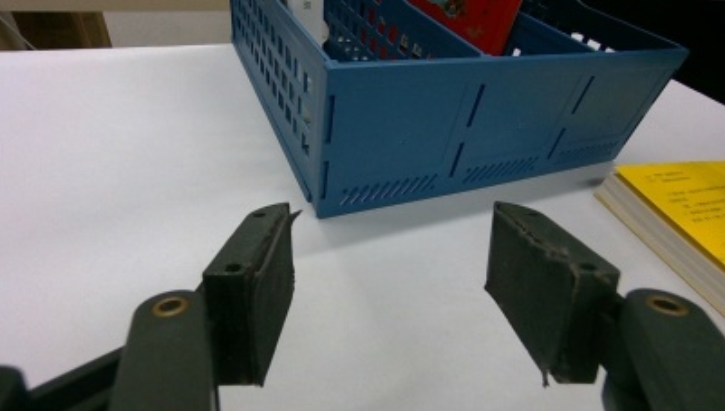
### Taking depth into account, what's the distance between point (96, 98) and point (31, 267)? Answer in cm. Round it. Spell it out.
Sixteen centimetres

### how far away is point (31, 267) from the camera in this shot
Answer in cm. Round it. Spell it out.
Eighteen centimetres

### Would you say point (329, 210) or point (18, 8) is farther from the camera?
Point (18, 8)

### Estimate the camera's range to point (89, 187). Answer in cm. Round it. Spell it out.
Twenty-two centimetres

